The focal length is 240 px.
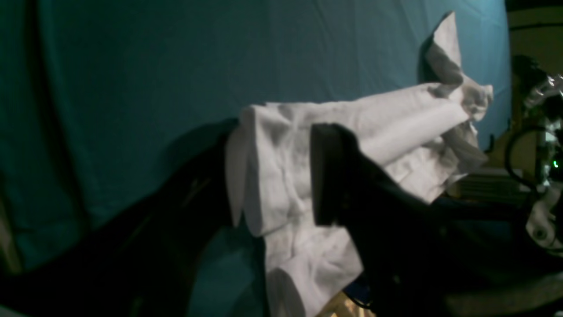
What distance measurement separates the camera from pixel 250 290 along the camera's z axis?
0.203 meters

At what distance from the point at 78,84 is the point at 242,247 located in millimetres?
151

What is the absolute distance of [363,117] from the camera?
263 mm

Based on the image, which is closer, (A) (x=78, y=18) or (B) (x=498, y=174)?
(A) (x=78, y=18)

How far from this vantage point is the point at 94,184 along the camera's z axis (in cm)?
13.2

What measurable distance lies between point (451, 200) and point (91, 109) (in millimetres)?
1266

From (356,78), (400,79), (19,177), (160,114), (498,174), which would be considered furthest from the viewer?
(498,174)

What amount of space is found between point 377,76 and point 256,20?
18.9cm

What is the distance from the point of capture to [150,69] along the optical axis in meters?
0.147

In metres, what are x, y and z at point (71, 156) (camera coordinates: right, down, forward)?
(-0.114, -0.003, 0.125)

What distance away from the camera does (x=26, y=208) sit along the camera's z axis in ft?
0.377

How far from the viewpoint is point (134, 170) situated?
14.5 cm

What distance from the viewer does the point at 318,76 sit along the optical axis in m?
0.244

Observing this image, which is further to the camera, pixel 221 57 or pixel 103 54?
pixel 221 57

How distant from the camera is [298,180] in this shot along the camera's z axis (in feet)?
0.696

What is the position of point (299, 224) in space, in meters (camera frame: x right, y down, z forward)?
(0.012, 0.059, 0.223)

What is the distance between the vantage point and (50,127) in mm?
119

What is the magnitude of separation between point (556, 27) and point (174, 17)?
100.51 inches

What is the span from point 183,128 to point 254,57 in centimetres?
8.3

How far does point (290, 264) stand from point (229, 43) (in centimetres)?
18.8

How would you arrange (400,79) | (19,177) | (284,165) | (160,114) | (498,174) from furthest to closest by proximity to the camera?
(498,174)
(400,79)
(284,165)
(160,114)
(19,177)

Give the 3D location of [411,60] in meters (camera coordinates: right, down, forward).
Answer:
(0.201, -0.161, 0.380)

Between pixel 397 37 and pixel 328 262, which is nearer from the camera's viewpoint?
pixel 328 262
